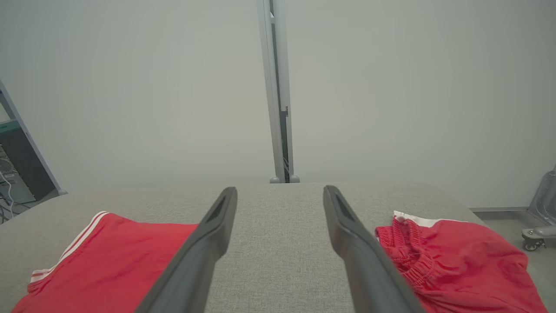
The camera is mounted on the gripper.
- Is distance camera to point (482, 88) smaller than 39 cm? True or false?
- False.
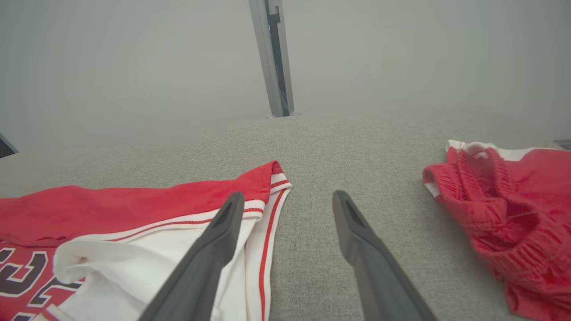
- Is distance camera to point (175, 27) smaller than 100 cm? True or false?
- True.
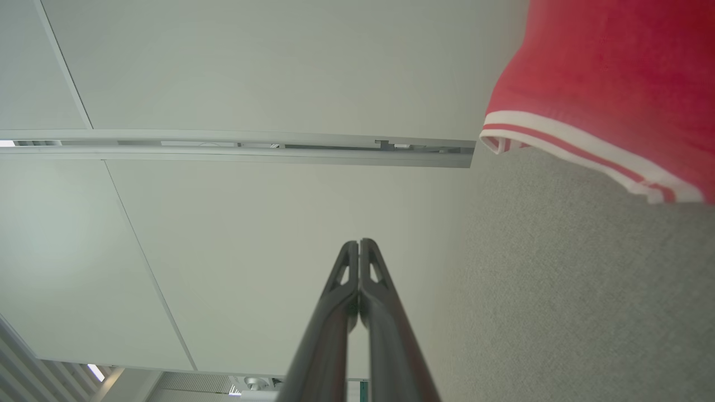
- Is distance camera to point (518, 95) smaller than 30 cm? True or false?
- True.
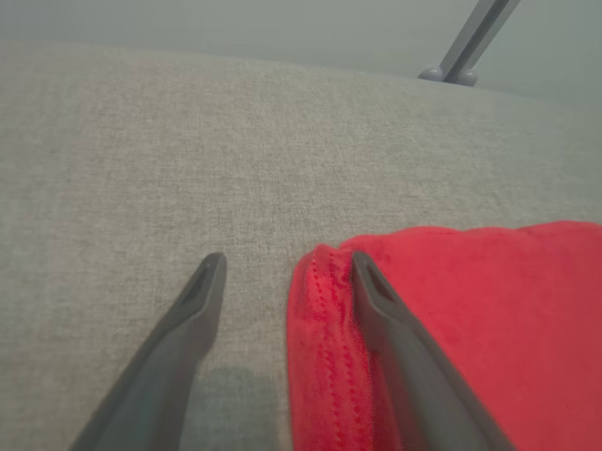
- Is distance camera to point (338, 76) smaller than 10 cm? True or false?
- False.
